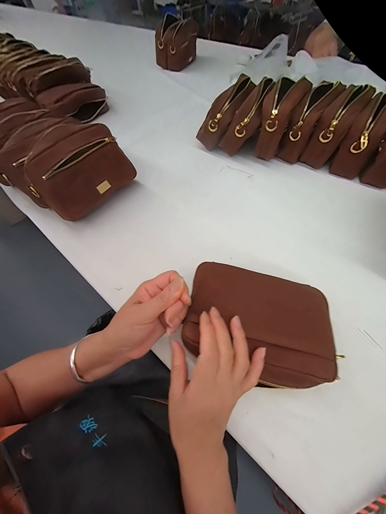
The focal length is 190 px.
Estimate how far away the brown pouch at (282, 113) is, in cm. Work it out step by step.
Endpoints: (302, 78), (258, 158)
Physical size ≈ 21.8 cm
Size in pixels = √((302 - 258)² + (158 - 78)²) = 91 px
Distance = focal length × physical size / size in pixels = 190 × 21.8 / 91 = 45.5 cm
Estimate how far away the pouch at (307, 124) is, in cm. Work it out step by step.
Endpoints: (330, 83), (280, 159)
Physical size ≈ 21.7 cm
Size in pixels = √((330 - 280)² + (159 - 83)²) = 91 px
Distance = focal length × physical size / size in pixels = 190 × 21.7 / 91 = 45.3 cm
